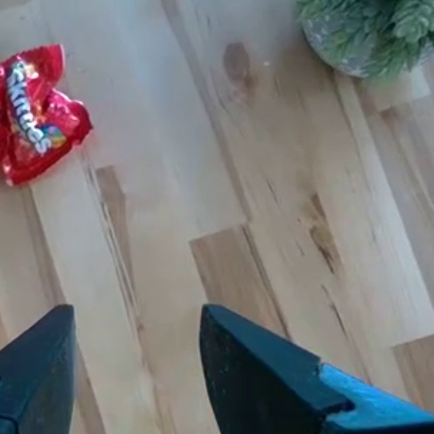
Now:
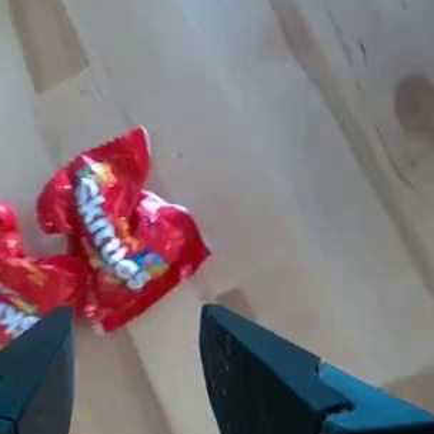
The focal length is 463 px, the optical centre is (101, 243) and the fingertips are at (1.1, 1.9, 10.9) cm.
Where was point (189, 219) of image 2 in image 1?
[83, 109]
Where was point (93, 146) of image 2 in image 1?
[24, 50]
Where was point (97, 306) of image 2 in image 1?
[11, 165]
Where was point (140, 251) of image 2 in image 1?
[47, 124]
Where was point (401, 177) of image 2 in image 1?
[222, 104]
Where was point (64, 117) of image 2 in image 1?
[6, 33]
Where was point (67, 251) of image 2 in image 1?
out of view
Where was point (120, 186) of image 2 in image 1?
[40, 80]
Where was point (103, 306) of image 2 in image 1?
[15, 165]
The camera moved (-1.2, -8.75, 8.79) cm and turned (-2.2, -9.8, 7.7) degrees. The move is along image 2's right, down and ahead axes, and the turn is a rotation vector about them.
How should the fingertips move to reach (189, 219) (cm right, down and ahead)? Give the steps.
Same point in image 1: (83, 109)
Lens distortion: small
Corrected for the turn = (83, 109) rotated by (2.2, 9.8, -7.7) degrees = (143, 87)
Parallax in y = 87 - 219 = -132 px
Pixels from centre = 87 - 243 = -156 px
Depth = (focal length * move down - pixels from centre * move ahead) / parallax = (463 * (-8.75) - (-156) * 8.79) / (-132) = (-4051.25 - (-1371.24)) / (-132) = -2680.01 / (-132) = 20.3 cm
Right of the camera = (x - centre x) * depth / focal length = (189 - 101) * 20.3 / 463 = 3.9 cm
Down from the camera = (y - centre y) * depth / focal length = (219 - 243) * 20.3 / 463 = -1.1 cm
From the fingertips = (right, down, depth) - fingertips = (3.9, -1.1, 20.3) - (1.1, 1.9, 10.9) = (2.8, -3.0, 9.4) cm
Would closing now pinch that exact spot? no
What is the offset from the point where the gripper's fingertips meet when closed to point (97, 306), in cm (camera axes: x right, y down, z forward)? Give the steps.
Same point in image 1: (11, 165)
Lens distortion: small
Corrected for the turn = (11, 165) rotated by (2.2, 9.8, -7.7) degrees = (80, 156)
Parallax in y = 156 - 306 = -150 px
Pixels from centre = 156 - 243 = -87 px
Depth = (focal length * move down - pixels from centre * move ahead) / parallax = (463 * (-8.75) - (-87) * 8.79) / (-150) = (-4051.25 - (-764.73)) / (-150) = -3286.52 / (-150) = 21.9 cm
Right of the camera = (x - centre x) * depth / focal length = (97 - 101) * 21.9 / 463 = -0.2 cm
Down from the camera = (y - centre y) * depth / focal length = (306 - 243) * 21.9 / 463 = 3.0 cm
From the fingertips = (right, down, depth) - fingertips = (-0.2, 3.0, 21.9) - (1.1, 1.9, 10.9) = (-1.3, 1.1, 11.0) cm
Would closing now pinch that exact spot? no
